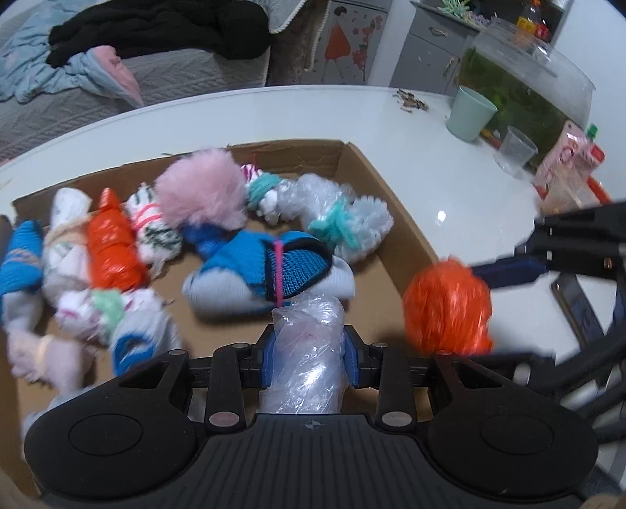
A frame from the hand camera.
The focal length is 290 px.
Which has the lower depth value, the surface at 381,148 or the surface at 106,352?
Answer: the surface at 106,352
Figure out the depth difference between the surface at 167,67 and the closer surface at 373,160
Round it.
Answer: 15 inches
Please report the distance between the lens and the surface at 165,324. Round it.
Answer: 5 inches
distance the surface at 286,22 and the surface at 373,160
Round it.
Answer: 29 inches
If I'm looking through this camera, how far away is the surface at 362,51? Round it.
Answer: 47 inches
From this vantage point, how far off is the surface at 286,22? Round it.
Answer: 27 inches
